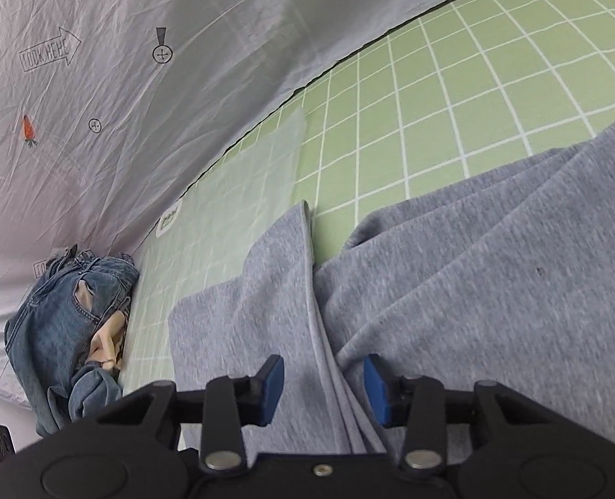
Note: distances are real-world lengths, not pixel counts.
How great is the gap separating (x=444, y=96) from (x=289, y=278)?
0.531 ft

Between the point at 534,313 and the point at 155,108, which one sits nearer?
the point at 534,313

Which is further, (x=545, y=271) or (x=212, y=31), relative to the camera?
(x=212, y=31)

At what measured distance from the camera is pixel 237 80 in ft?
1.255

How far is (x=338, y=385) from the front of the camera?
0.133 metres

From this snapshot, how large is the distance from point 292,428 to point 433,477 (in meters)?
0.110

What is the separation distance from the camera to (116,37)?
0.318 metres

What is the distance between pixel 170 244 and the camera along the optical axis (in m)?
0.473

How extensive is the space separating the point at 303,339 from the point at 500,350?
0.090 metres

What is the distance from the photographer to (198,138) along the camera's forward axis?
1.498 feet

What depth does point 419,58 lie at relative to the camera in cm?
24.3

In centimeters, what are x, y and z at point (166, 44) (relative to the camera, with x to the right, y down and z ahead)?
(-17.2, -25.0, 33.2)

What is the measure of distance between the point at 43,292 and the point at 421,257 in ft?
2.128

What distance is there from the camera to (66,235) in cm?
63.0

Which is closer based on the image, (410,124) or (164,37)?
(410,124)

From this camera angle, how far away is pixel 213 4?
0.293m

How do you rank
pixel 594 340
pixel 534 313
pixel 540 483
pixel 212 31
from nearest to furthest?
pixel 540 483, pixel 594 340, pixel 534 313, pixel 212 31

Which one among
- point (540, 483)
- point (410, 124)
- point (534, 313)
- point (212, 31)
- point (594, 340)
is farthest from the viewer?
point (212, 31)

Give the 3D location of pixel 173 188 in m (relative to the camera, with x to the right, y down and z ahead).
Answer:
(-0.223, -0.104, 0.532)

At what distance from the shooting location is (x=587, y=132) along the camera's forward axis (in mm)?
122

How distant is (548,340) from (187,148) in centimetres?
49.4

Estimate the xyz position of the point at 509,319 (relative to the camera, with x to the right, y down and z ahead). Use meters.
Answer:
(0.077, 0.026, 0.112)

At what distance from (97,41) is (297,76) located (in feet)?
0.906
